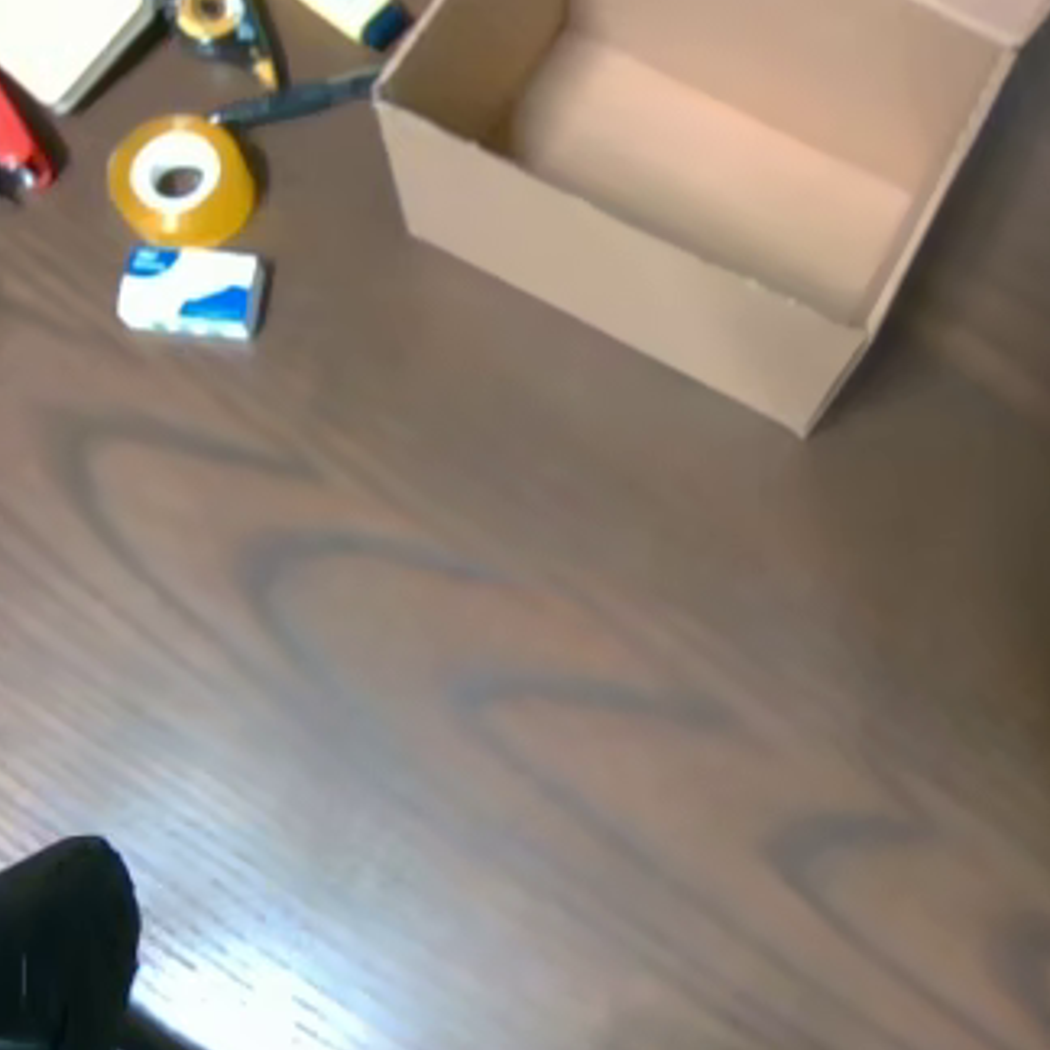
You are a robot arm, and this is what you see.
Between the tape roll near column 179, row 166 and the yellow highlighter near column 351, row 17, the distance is 4.0 inches.
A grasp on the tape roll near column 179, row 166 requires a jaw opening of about 2.3 inches.
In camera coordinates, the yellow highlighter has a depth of 18.3 inches.
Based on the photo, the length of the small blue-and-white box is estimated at 2.2 inches.
